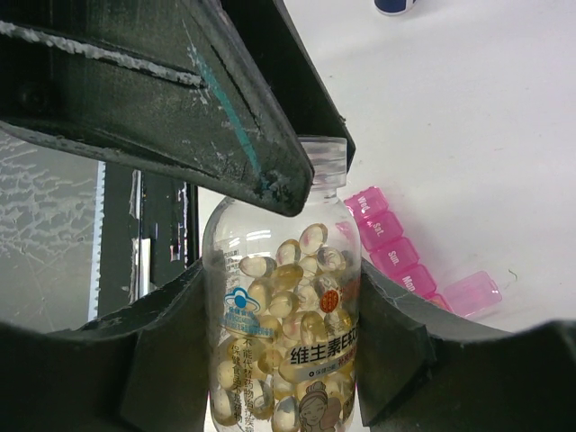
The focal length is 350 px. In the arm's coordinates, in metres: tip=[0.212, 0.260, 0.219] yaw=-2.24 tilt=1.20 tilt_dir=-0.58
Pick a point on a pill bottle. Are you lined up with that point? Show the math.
Pill bottle: pixel (283, 274)
Spot straight below the gripper: (283, 256)
Offset right in the image ≈ 0.014 m
Offset up in the image ≈ -0.016 m
Image right, in the arm's axes = (cos(yaw), sin(yaw)) = (cos(-2.24), sin(-2.24)) = (-0.620, -0.784)
Image up, in the arm's axes = (-sin(yaw), cos(yaw)) = (0.784, -0.620)
Move = offset right × image right + offset up × image up = 0.014 × (-0.620, -0.784) + (-0.016) × (0.784, -0.620) = (-0.021, -0.001) m
Goal = tip + move = (0.212, 0.260) + (-0.021, -0.001) = (0.191, 0.259) m
Length of the move = √((-0.021)² + (-0.001)²) = 0.021 m
Lined up (within 0.02 m)? 0.021 ≥ 0.02, so no
